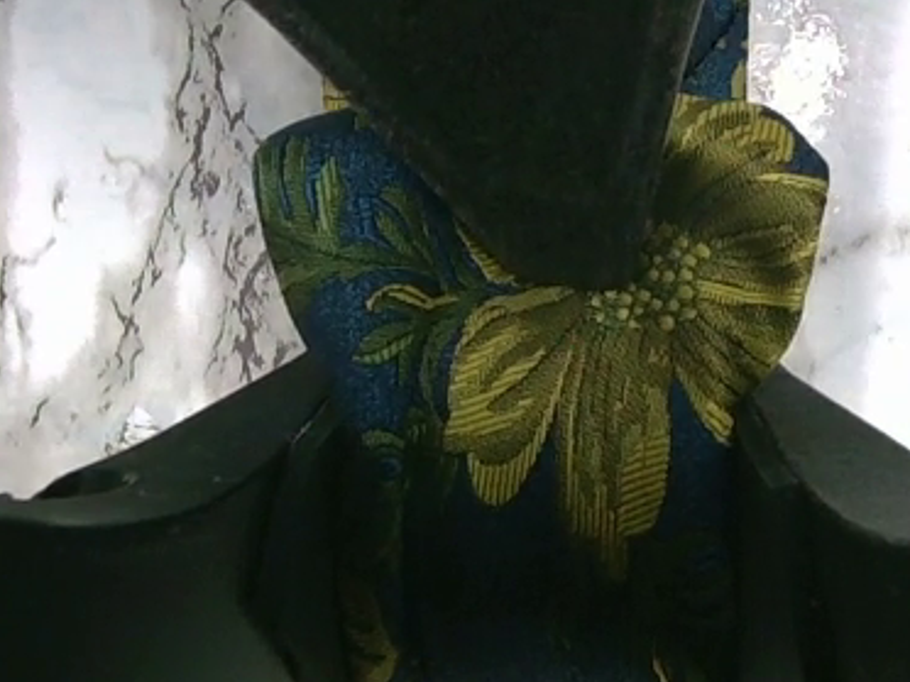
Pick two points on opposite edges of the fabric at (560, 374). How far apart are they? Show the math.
Real size: about 4.8 cm
Opposite edges: (342, 417), (793, 330)
Size in the image = sqrt((793 - 342)^2 + (417 - 330)^2) = 459 px
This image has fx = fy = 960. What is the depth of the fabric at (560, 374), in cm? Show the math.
Distance = focal length * real size / size in the image = 960 * 4.8 / 459 = 10.0 cm
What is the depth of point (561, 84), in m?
0.09
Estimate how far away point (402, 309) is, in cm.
10.0
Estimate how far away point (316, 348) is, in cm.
10.0
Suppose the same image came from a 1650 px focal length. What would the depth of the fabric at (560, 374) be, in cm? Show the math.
Distance = focal length * real size / size in the image = 1650 * 4.8 / 459 = 17.3 cm
